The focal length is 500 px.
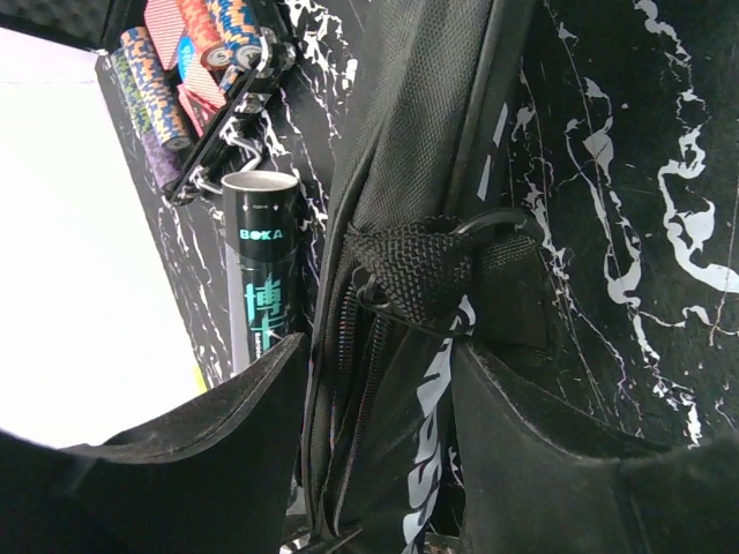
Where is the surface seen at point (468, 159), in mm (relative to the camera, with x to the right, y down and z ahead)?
(28, -33, 139)

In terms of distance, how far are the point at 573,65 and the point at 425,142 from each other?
0.553ft

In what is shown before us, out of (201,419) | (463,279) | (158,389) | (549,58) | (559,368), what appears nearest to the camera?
(201,419)

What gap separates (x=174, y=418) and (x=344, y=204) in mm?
79

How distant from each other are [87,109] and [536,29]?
79.8cm

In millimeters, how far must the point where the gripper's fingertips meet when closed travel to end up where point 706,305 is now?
185

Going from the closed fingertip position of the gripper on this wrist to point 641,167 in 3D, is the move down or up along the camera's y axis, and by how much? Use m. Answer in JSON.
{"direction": "up", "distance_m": 0.076}

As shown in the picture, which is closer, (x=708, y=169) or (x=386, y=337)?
(x=386, y=337)

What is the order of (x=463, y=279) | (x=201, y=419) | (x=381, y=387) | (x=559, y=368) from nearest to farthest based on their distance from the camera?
(x=201, y=419), (x=463, y=279), (x=381, y=387), (x=559, y=368)

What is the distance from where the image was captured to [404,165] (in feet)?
0.455

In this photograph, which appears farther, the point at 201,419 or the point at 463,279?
the point at 463,279

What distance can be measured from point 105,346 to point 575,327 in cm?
71.2

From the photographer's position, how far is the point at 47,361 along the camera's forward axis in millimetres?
720

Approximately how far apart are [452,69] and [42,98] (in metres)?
0.876

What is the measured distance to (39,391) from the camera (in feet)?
2.316

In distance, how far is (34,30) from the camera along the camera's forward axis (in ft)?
1.915

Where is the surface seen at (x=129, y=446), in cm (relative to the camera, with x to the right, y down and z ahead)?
(-3.3, 2.3, 6.9)

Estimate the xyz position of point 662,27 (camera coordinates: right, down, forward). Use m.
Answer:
(0.135, -0.115, 0.225)

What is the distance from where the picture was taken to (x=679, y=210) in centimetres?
23.7

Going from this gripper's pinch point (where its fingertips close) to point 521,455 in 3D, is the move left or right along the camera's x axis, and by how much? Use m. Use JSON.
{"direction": "right", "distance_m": 0.020}

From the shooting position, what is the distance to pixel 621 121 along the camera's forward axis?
24.7 cm

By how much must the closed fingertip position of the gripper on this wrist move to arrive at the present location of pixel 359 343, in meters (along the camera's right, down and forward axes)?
(-0.006, -0.002, -0.002)

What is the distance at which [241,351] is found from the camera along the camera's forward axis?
501mm

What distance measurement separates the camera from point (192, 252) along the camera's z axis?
2.250ft

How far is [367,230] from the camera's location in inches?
5.59

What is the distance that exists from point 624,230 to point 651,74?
7.6cm

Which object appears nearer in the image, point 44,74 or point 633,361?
point 633,361
